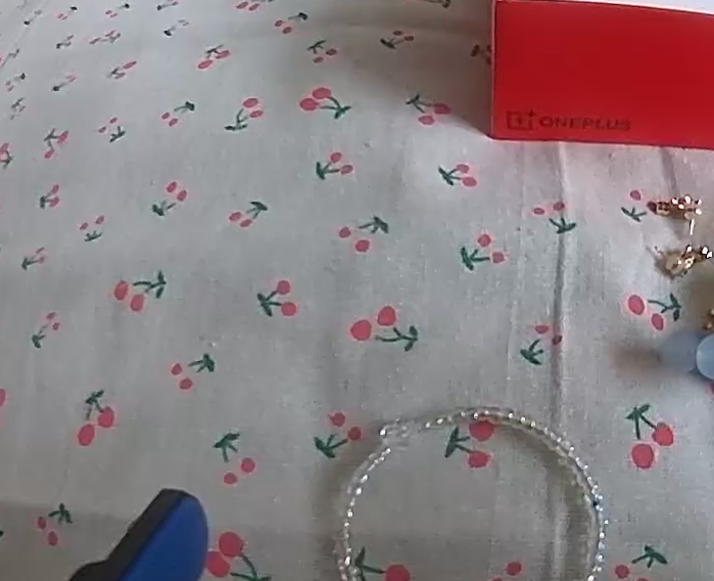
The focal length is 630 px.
Of the two, pixel (472,575) and pixel (533,81), which one is farther back?
Answer:
pixel (533,81)
Is it pixel (429,422) or pixel (263,256) that's closer to the camera?
Answer:
pixel (429,422)
Estimate how far from the lens pixel (27,396) is. Give it in inches. A rough figure will do. Just the number.
Answer:
7
How far are pixel (27,396) and pixel (472,575) from each other, in inches? A rough figure will do. Just the number.
Answer:
6
What's the depth to pixel (127,428), in inches? A rough figure will do. Just the number.
Answer:
7
What's the camera's distance to pixel (41,400), in inches? A rough figure will do. Just the number.
Answer:
7
